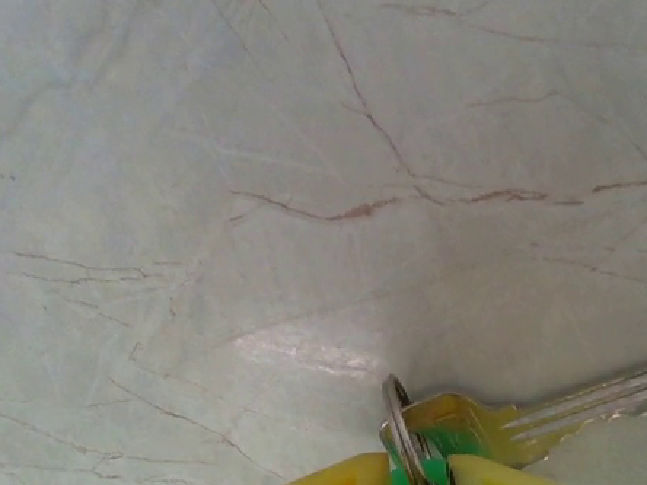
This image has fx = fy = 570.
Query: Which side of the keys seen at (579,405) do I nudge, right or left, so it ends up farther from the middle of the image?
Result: left
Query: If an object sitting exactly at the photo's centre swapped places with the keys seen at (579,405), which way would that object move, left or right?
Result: right
